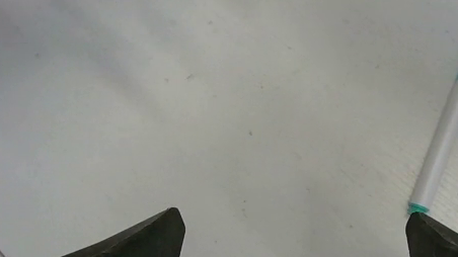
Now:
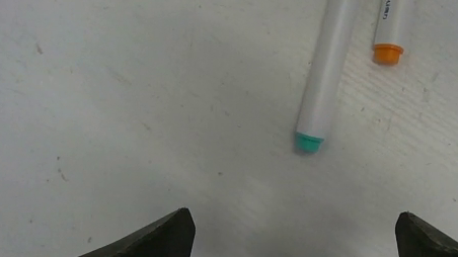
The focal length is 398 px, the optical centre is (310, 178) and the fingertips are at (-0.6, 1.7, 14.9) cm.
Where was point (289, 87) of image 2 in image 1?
[407, 173]
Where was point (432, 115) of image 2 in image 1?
out of view
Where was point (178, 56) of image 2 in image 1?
[336, 146]
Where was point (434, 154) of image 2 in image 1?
out of view
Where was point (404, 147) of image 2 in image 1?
out of view
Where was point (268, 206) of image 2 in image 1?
[381, 255]
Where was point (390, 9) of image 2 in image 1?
out of view
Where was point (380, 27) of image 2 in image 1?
out of view
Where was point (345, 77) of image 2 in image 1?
[447, 170]
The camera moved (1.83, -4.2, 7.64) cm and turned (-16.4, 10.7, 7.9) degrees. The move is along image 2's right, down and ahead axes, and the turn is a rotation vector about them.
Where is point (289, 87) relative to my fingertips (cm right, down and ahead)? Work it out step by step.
Match in image 1: (407, 173)
Lens distortion: small
With the camera's turn undone = (407, 173) rotated by (16.4, -10.7, -7.9) degrees = (324, 49)
Parallax in y = 49 − 87 = -38 px
Pixels from centre = 49 − 178 = -129 px
Depth = (focal length × move down − pixels from centre × move ahead) ÷ parallax = (398 × (-4.2) − (-129) × 7.64) ÷ (-38) = (-1671.6 − (-985.56)) ÷ (-38) = -686.04 ÷ (-38) = 18.1 cm
Right of the camera = (x − centre x) × depth ÷ focal length = (289 − 310) × 18.1 ÷ 398 = -1.0 cm
Down from the camera = (y − centre y) × depth ÷ focal length = (87 − 178) × 18.1 ÷ 398 = -4.1 cm
Offset = (right, down, depth) − fingertips = (-1.0, -4.1, 18.1) − (-0.6, 1.7, 14.9) = (-0.4, -5.8, 3.2) cm
Between the fingers? no
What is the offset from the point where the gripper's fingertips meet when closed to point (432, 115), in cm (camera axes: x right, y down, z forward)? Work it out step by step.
Match in image 1: out of view, so can't triangulate
Estimated depth ≈ 17.9 cm
Right of the camera = (x − centre x) × depth ÷ focal length = (432 − 310) × 17.9 ÷ 398 = 5.5 cm
Down from the camera = (y − centre y) × depth ÷ focal length = (115 − 178) × 17.9 ÷ 398 = -2.8 cm
Offset = (right, down, depth) − fingertips = (5.5, -2.8, 17.9) − (-0.6, 1.7, 14.9) = (6.1, -4.5, 3.0) cm
Between the fingers? no
